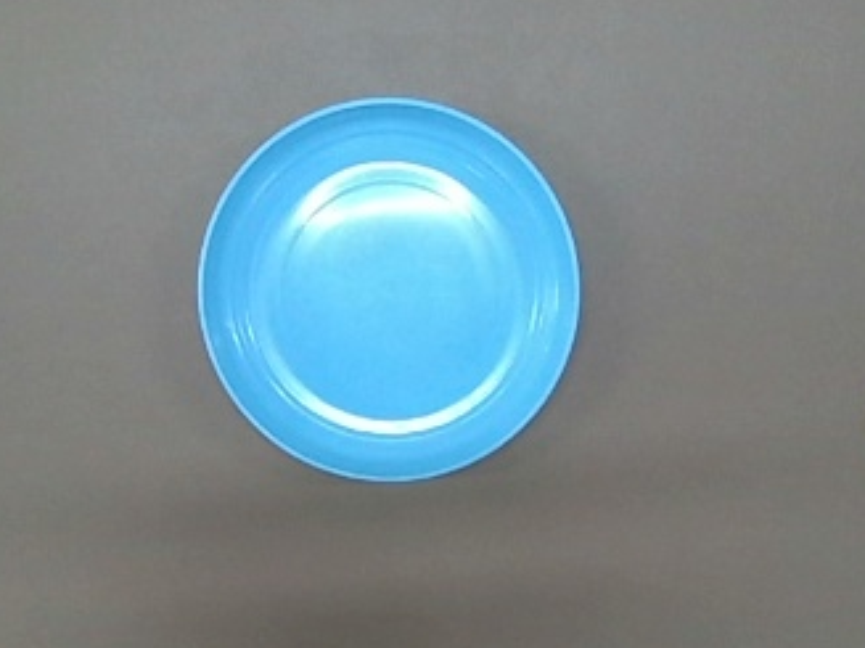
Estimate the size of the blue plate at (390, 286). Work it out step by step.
Physical span ≈ 19.8 cm
Opposite edges: (388, 99), (388, 482)
Span in pixels = 482 - 99 = 383 px
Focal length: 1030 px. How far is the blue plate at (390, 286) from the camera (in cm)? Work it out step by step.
Distance from the camera = focal length × physical span / span in pixels = 1030 × 19.8 / 383 = 53.2 cm
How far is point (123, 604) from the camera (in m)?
0.582
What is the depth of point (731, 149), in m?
0.541
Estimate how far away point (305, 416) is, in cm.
55.2
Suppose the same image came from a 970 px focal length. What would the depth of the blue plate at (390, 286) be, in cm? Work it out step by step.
Distance from the camera = focal length × physical span / span in pixels = 970 × 19.8 / 383 = 50.1 cm
